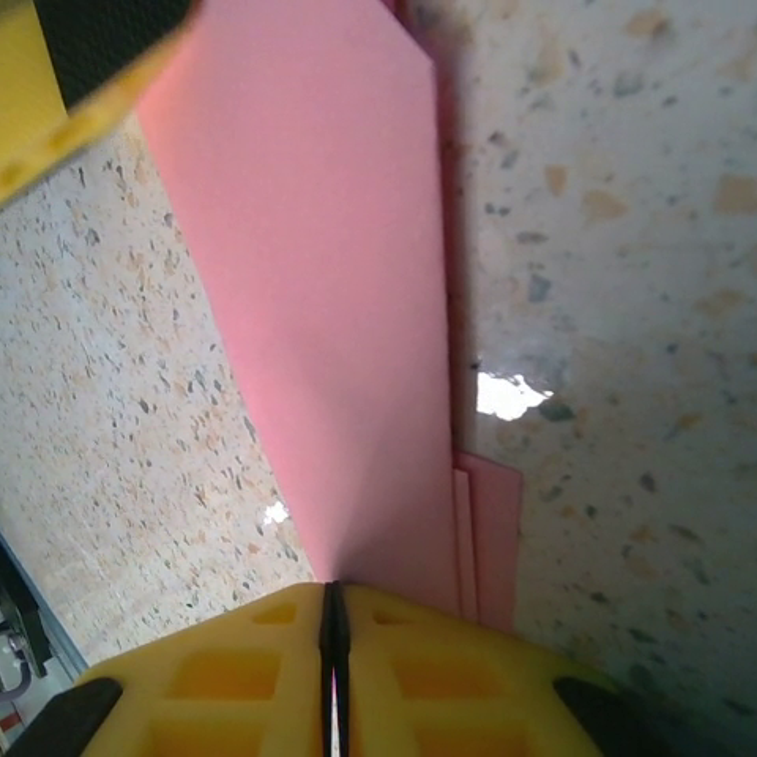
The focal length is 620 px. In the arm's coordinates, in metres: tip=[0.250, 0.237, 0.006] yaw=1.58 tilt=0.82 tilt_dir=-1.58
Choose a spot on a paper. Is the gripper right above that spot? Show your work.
Paper: pixel (311, 284)
Going straight down, the gripper lands at: (352, 602)
Error right in the picture ≈ -0.007 m
Error up in the picture ≈ 0.050 m
Picture right, in the arm's axes = (cos(yaw), sin(yaw)) = (cos(1.58), sin(1.58)) = (-0.009, 1.000)
Picture up, in the arm's axes = (-sin(yaw), cos(yaw)) = (-1.000, -0.009)
Move = error right · picture right + error up · picture up = -0.007 · (-0.009, 1.000) + 0.050 · (-1.000, -0.009) = (-0.050, -0.007) m
Goal = tip + move = (0.250, 0.237) + (-0.050, -0.007) = (0.200, 0.230) m
Length of the move = √((-0.050)² + (-0.007)²) = 0.050 m
Lined up (within 0.02 m)? 0.050 ≥ 0.02, so no
